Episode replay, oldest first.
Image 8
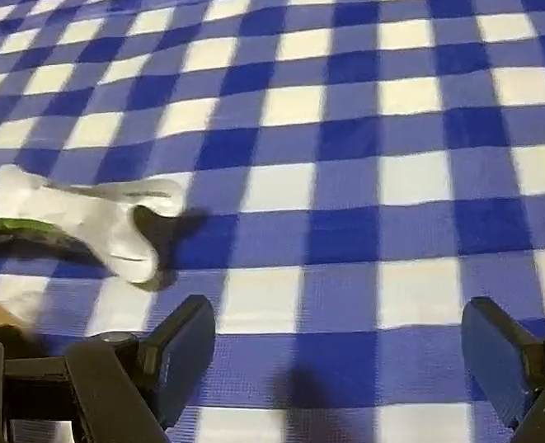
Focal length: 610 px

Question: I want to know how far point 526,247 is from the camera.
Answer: 0.202 meters, roughly.

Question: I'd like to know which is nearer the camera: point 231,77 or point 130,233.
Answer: Should be point 130,233.

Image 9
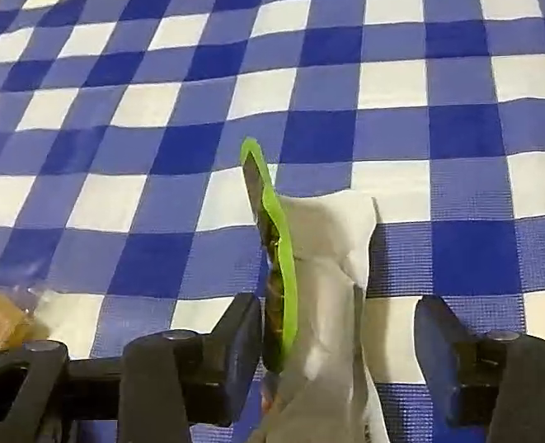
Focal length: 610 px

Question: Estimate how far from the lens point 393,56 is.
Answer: 0.250 meters, roughly.

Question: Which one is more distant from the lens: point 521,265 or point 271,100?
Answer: Point 271,100 lies farther out.

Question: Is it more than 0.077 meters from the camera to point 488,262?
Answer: Yep.

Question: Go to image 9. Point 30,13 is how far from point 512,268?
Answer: Close to 0.314 meters.

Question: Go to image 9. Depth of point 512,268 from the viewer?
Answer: Somewhere near 0.178 meters.

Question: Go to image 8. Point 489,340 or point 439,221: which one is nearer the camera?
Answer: The nearer one is point 489,340.

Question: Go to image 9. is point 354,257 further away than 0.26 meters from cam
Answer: Nope.

